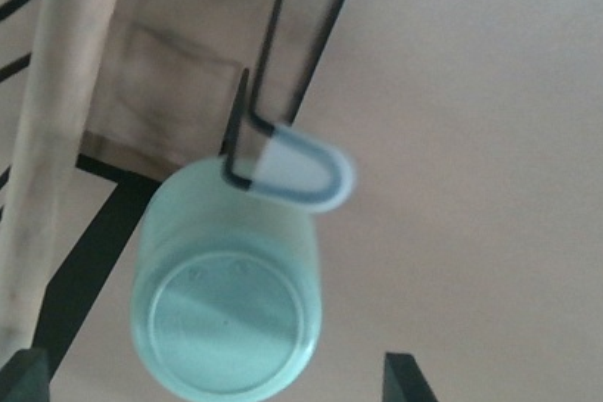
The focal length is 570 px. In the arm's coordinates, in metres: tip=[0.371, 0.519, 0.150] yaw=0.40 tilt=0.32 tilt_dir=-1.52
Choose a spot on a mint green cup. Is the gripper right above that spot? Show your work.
Mint green cup: pixel (224, 292)
Where the gripper would land: (227, 344)
Gap right in the image ~ -0.001 m
Gap up in the image ~ 0.018 m
Image right, in the arm's axes = (cos(yaw), sin(yaw)) = (cos(0.40), sin(0.40)) = (0.921, 0.389)
Image up, in the arm's axes = (-sin(yaw), cos(yaw)) = (-0.389, 0.921)
Move = gap right * image right + gap up * image up = -0.001 * (0.921, 0.389) + 0.018 * (-0.389, 0.921) = (-0.008, 0.016) m
Goal = tip + move = (0.371, 0.519) + (-0.008, 0.016) = (0.363, 0.535) m
Distance to move = sqrt((-0.008)**2 + 0.016**2) = 0.018 m
Lined up (within 0.02 m)? 0.018 < 0.02, so yes
